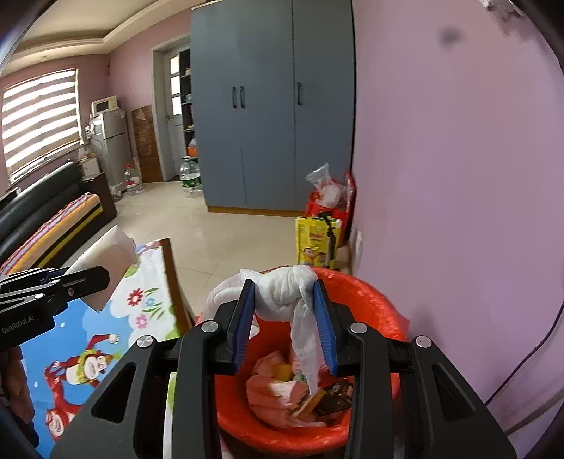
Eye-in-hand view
- What's the range from the camera to the spot at pixel 175,63? A rough figure will do.
- 2.1 m
- Need depth of the spot at pixel 325,179 from the camera. A rough figure will do.
- 1.4 m
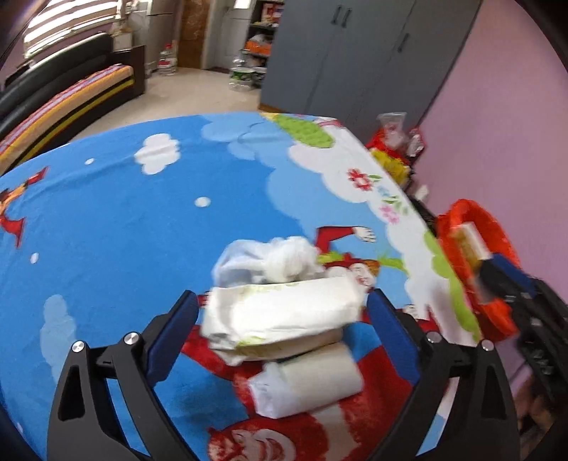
- What's the range from the camera to the spot at pixel 170,194? A rough figure will do.
- 0.2 m
- Need depth of the spot at pixel 195,238 from the camera. A rough figure will do.
- 0.2 m
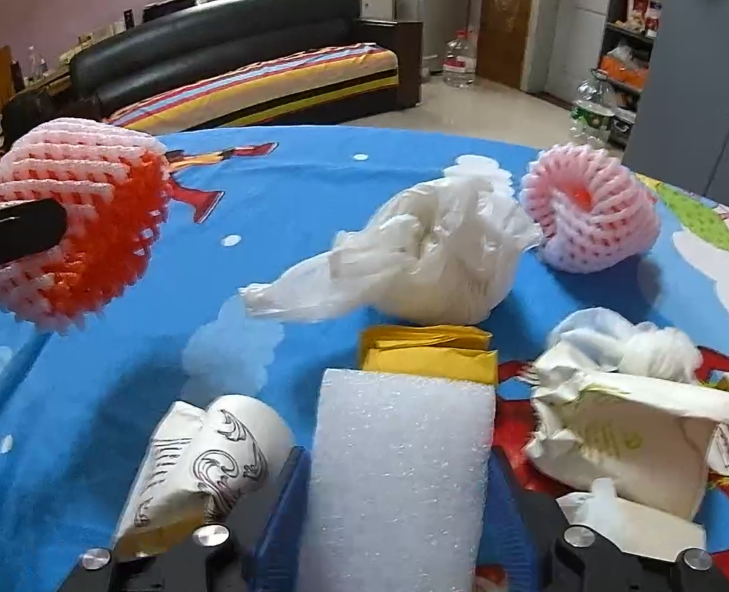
- What's the range from the camera to the spot at pixel 644,479? A rough figure will do.
- 0.1 m
- Need depth of the spot at pixel 561,240 from the camera. A rough figure will do.
- 0.2 m
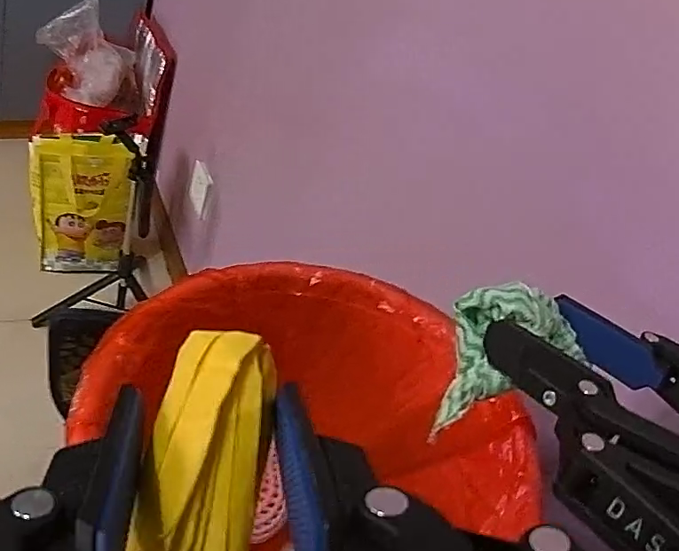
- What's the range from the camera to the spot at pixel 36,241? A rough figure will do.
- 1.1 m
- Need depth of the spot at pixel 339,54 from the camera. A rough figure will do.
- 0.6 m
